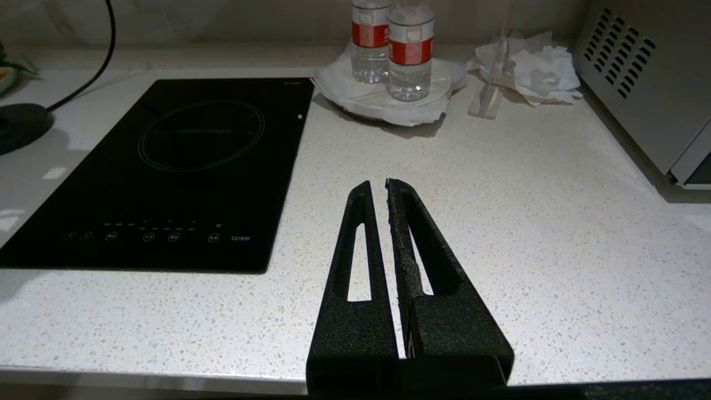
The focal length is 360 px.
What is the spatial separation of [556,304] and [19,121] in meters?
0.795

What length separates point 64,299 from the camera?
0.360 metres

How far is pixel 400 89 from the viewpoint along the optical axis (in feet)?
1.774

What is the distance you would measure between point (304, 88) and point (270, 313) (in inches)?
16.77

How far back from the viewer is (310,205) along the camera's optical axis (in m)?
0.438

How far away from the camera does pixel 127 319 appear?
0.342 metres

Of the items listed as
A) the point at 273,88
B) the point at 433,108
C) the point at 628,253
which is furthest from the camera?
the point at 273,88

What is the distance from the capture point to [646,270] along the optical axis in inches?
14.24

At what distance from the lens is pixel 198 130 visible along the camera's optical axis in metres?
0.551

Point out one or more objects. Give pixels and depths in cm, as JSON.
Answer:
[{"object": "counter", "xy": [500, 223], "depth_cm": 41.1}]

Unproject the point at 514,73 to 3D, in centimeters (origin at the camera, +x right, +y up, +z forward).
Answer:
(25.3, 20.6, 56.6)

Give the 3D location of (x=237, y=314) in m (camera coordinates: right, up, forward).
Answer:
(-0.113, -0.107, 0.342)

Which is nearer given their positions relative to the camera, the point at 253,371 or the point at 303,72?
the point at 253,371

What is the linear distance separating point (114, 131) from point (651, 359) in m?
0.723

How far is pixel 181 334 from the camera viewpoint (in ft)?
1.080

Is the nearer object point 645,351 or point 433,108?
point 645,351

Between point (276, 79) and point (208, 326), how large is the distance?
0.474 metres

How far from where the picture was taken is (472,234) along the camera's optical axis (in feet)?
1.313
